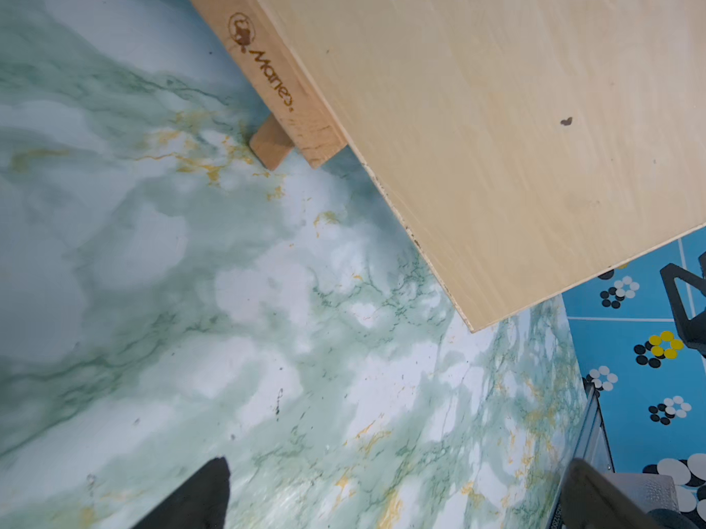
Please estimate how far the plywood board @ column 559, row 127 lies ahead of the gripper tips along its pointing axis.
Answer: 12.2 cm
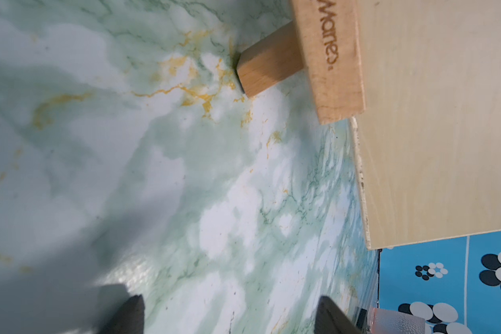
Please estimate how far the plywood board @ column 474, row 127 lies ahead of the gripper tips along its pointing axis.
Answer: 6.8 cm
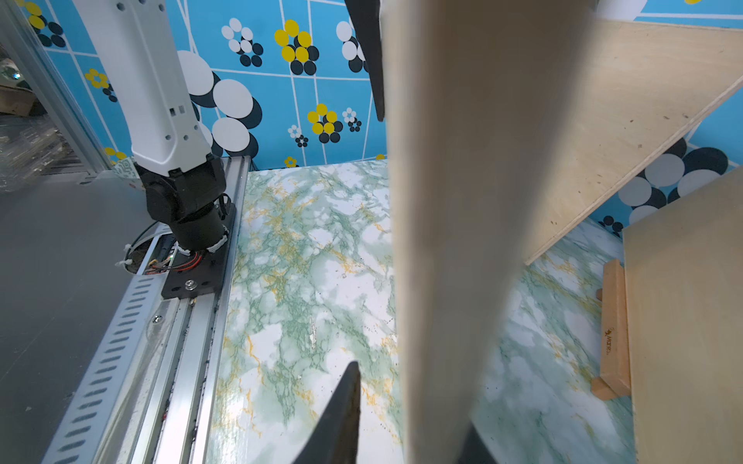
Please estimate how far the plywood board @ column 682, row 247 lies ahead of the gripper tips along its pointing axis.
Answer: 22.2 cm
